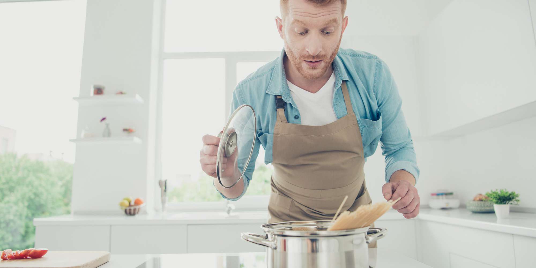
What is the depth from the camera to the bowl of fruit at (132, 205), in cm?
285.2
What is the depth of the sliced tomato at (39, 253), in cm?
96.5
